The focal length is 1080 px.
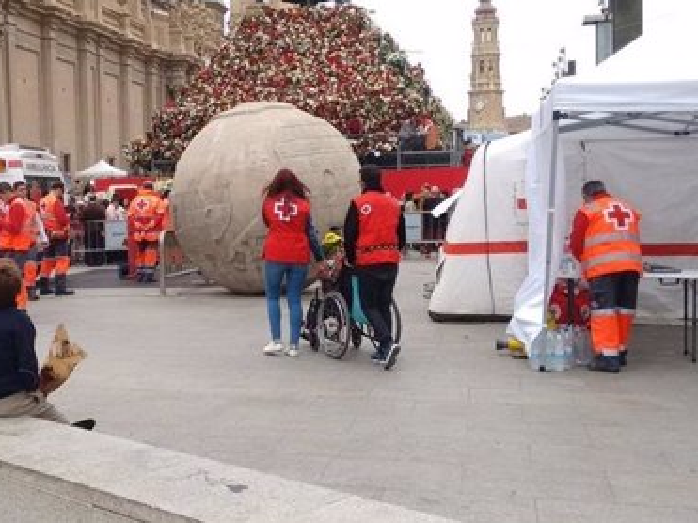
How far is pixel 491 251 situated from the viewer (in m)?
12.9

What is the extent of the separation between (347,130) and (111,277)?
786 cm

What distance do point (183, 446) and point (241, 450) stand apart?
39 cm

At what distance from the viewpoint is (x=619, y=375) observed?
9721mm

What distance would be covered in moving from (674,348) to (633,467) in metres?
4.90

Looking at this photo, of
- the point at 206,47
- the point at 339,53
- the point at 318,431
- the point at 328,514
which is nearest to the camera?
the point at 328,514

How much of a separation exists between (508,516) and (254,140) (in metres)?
10.3

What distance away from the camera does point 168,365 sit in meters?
10.1

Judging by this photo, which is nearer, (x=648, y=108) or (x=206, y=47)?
(x=648, y=108)

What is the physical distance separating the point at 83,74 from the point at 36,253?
123ft

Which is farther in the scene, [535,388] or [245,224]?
[245,224]

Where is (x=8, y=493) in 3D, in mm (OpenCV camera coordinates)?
(-1194, 818, 3706)

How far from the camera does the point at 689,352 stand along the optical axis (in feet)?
35.8

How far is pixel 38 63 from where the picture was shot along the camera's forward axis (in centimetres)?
4668

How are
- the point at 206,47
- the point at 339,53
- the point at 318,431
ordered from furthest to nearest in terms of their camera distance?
the point at 206,47 → the point at 339,53 → the point at 318,431

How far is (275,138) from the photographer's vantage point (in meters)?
15.2

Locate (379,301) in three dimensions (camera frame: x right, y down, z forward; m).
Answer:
(0.27, 0.38, 10.12)

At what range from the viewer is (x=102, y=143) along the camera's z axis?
54.2 meters

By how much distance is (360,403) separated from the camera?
8.37 m

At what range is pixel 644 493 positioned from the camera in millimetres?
6003

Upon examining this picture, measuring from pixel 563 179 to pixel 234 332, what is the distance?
13.5ft

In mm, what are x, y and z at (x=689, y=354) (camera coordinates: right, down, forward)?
(3251, 892, 10779)

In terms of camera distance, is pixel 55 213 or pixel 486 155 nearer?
pixel 486 155
